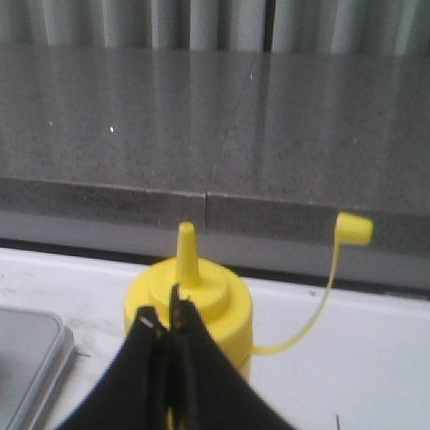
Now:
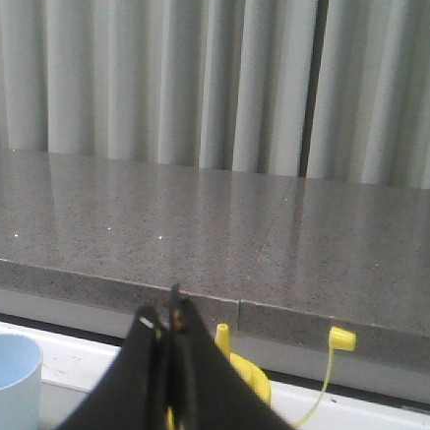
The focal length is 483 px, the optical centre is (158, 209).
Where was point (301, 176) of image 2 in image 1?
[266, 51]
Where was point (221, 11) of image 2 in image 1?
out of view
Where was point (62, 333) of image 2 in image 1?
[8, 246]
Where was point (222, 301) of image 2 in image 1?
[187, 196]
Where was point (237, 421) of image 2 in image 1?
on the gripper
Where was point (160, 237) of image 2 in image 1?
[112, 129]
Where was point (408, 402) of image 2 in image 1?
[391, 288]
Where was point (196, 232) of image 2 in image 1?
[152, 121]
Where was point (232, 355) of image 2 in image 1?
[201, 263]
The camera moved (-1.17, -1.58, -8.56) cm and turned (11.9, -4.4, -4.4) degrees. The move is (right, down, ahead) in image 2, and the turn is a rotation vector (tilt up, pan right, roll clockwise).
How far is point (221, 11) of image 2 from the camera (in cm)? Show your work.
In image 1: out of view, so can't triangulate
Depth ~ 103.8 cm
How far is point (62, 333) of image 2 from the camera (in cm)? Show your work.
In image 1: (8, 246)
Lens distortion: small
With the camera's turn undone = (8, 246) rotated by (-11.9, 4.4, 4.4) degrees = (37, 337)
Disparity in x = 37 - 62 = -25 px
Pixels from centre = 37 - 158 = -121 px
Depth = (focal length * move right - pixels from centre * move ahead) / disparity = (483 * (-1.17) - (-121) * (-8.56)) / (-25) = (-565.11 - 1035.76) / (-25) = -1600.87 / (-25) = 64.0 cm
